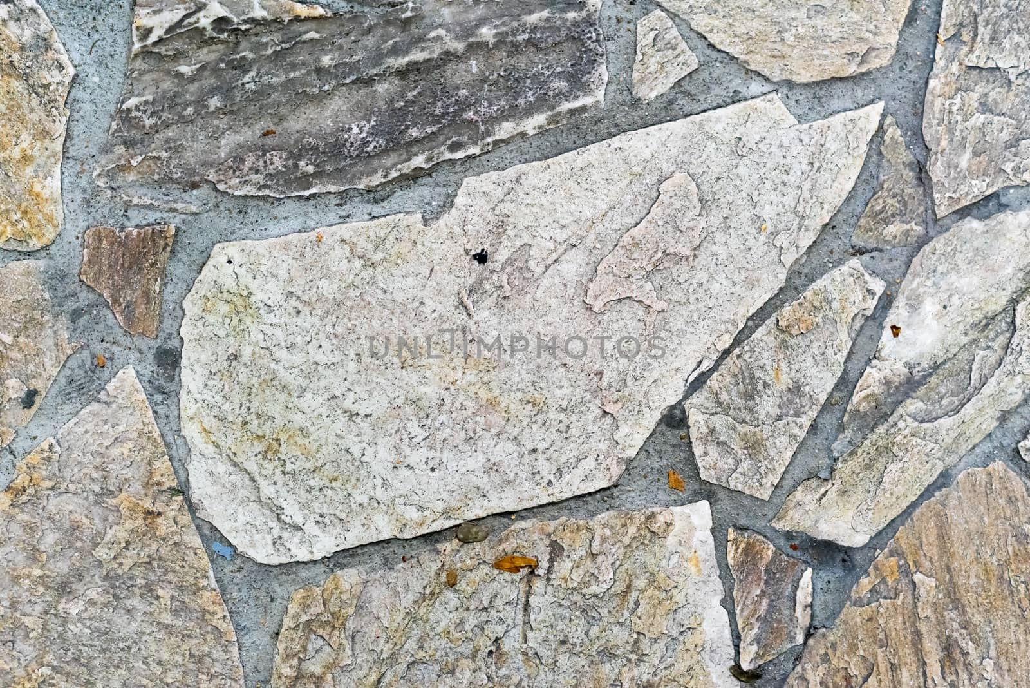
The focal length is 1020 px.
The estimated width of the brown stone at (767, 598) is 49 mm.
